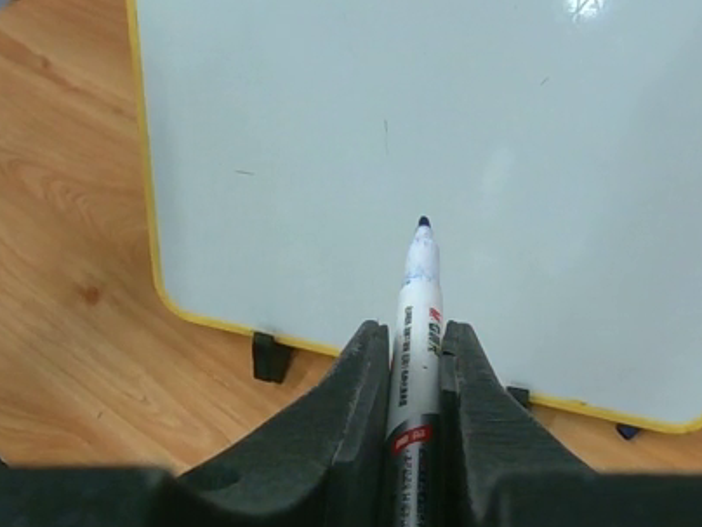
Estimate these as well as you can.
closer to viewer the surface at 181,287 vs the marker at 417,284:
the marker at 417,284
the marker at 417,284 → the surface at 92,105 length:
578 millimetres
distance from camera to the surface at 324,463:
81 millimetres
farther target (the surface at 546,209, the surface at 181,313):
the surface at 181,313
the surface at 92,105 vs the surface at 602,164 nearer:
the surface at 602,164
